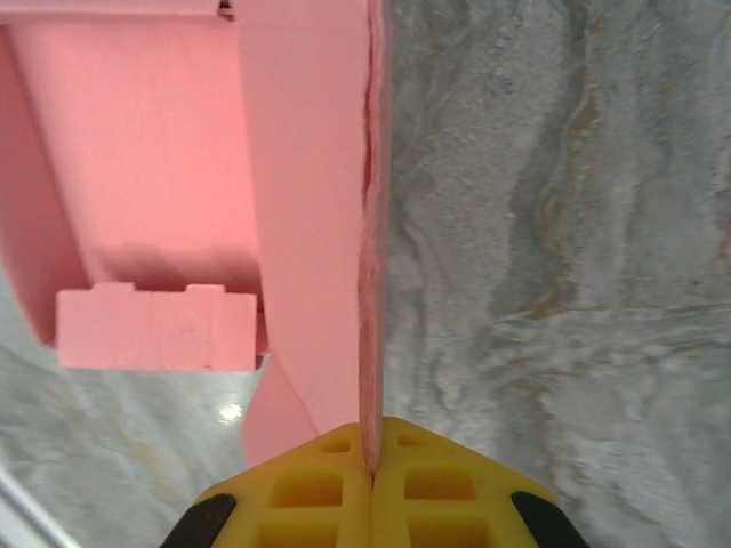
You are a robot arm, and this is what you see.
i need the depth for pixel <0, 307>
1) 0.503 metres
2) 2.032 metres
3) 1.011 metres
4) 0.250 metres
4

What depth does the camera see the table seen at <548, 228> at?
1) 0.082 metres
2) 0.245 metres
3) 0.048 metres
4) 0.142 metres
2

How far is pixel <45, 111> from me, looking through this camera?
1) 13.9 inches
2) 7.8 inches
2

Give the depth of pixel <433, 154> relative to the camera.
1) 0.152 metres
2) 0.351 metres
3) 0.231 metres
3

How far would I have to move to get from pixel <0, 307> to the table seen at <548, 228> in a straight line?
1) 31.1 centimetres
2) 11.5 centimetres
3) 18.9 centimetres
1

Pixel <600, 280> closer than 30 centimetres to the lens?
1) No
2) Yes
2

